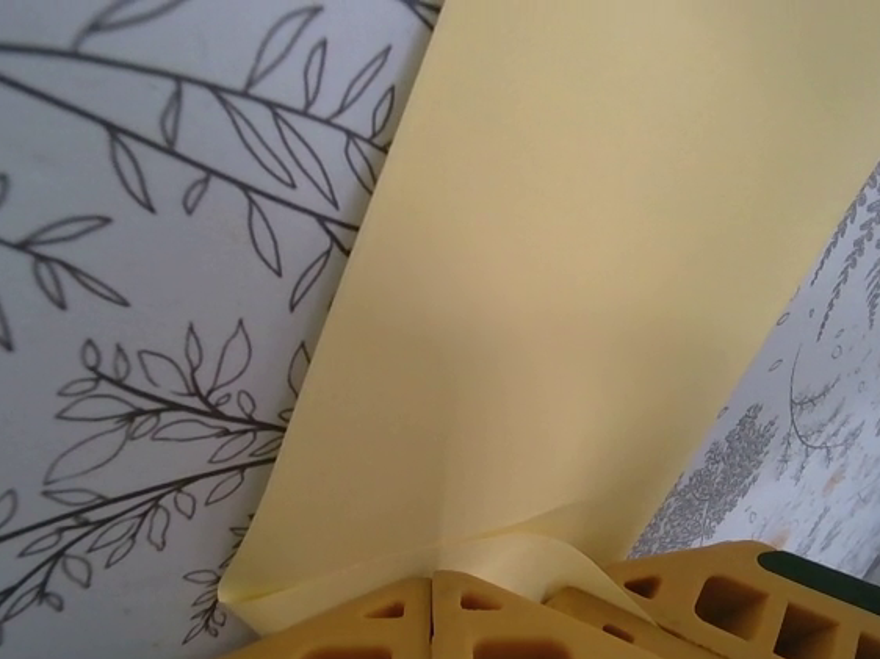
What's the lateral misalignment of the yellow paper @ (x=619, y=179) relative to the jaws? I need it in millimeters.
right 23
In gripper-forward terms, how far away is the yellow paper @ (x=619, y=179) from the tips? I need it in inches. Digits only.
0.4
